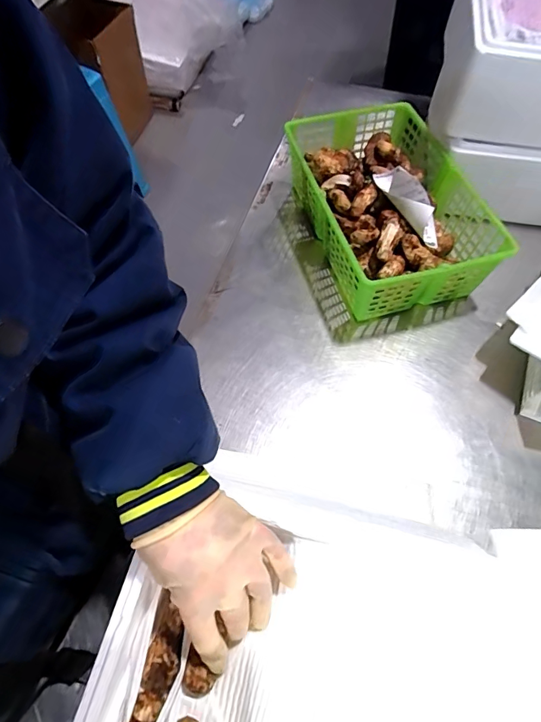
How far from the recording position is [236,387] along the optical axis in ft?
1.814

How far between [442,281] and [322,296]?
170mm

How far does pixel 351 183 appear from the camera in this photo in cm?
64.0

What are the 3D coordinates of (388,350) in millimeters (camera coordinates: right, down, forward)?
(163, -14, 584)

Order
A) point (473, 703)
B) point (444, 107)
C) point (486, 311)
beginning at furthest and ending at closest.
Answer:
point (444, 107), point (486, 311), point (473, 703)

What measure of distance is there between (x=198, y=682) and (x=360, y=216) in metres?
0.573

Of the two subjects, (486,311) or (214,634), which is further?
(486,311)

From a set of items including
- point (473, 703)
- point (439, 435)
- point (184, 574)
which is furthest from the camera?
point (439, 435)

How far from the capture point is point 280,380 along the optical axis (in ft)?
1.841

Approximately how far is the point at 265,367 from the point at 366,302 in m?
0.162

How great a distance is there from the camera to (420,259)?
0.584 meters

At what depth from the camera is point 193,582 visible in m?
0.286

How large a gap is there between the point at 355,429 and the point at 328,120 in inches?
21.28

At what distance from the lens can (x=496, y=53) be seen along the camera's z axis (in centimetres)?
53.8

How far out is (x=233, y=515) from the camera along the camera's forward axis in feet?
1.070

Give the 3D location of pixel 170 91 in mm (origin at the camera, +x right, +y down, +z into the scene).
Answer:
(-532, -1433, 2242)

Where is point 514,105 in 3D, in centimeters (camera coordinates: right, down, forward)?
(38.2, -40.0, 66.1)

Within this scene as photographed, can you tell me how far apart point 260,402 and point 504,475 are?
301 mm

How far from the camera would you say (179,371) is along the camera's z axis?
0.314 m

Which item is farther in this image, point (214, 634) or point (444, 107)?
point (444, 107)

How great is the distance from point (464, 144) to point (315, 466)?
524mm

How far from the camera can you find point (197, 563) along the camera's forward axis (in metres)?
0.290

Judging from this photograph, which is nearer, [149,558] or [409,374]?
[149,558]
